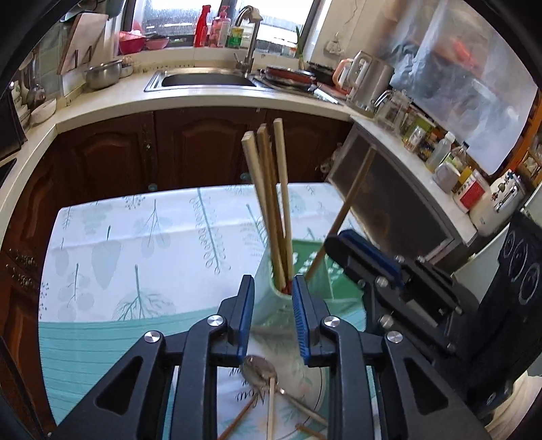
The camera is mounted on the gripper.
- Which of the surface at (232, 108) and the plate at (314, 386) is at the greater distance from the camera?
- The surface at (232, 108)
- How far away from the viewer does the leaf-patterned cloth at (135, 244) sit? A rough figure will do.
- 308 mm
- Check whether the distance from the camera to the metal cabinet at (393, 202) is below 2000 mm. (yes/no)
- Yes
- The metal spoon at (261, 370) and the sink at (206, 79): which one is nearer to the camera?
- The metal spoon
- Depth of the surface at (311, 108) from the viewer? A rough figure will do.
- 704 mm
